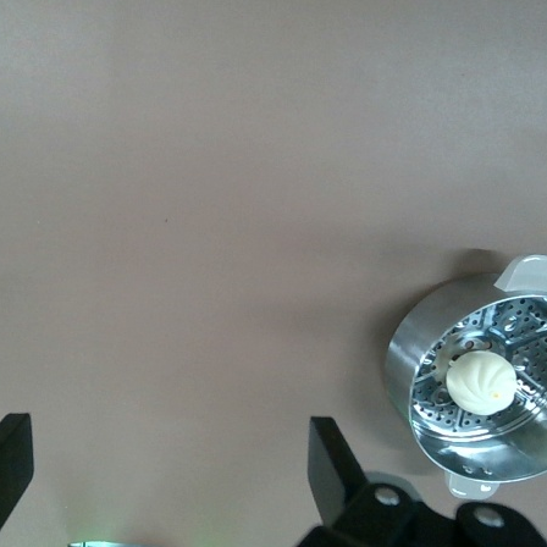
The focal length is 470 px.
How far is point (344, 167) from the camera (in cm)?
53.1
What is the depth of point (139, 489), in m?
0.648
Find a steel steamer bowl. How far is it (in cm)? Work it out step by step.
Location: (541, 332)
Edges: (490, 275), (490, 481)
Size in the image = 481 - 275 = 206 px
Real size ≈ 25.1 cm
Depth = focal length × real size / size in the image = 470 × 25.1 / 206 = 57.3 cm
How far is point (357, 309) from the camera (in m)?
0.578
